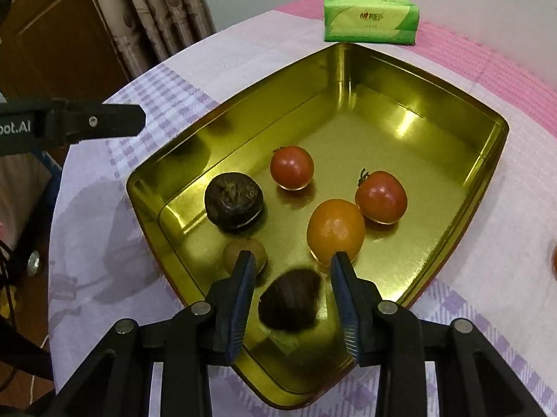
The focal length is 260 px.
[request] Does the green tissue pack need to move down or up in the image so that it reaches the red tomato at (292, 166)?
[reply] down
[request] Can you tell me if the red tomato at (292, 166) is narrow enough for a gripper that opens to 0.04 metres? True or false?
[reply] true
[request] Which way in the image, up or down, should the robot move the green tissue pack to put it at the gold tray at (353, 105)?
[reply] down
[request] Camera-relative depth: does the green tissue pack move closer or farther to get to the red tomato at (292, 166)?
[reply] closer
